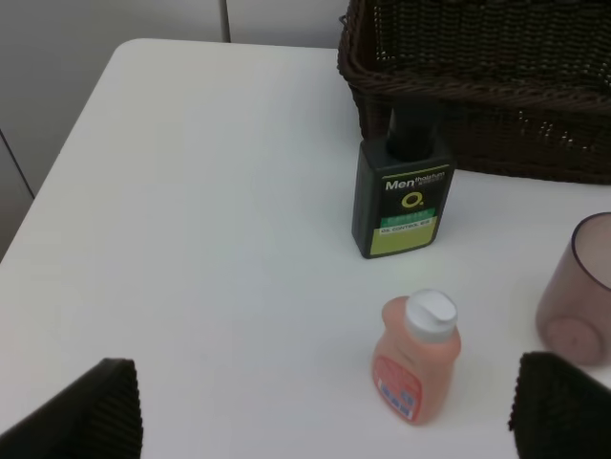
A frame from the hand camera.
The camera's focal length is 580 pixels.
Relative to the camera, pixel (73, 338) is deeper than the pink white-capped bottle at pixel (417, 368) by 9.2 centimeters.
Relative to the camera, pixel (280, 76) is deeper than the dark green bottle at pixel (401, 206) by 22.4 centimeters.
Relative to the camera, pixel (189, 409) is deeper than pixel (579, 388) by 33.8 centimeters.
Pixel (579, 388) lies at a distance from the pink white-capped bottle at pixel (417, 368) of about 29.2 centimeters.
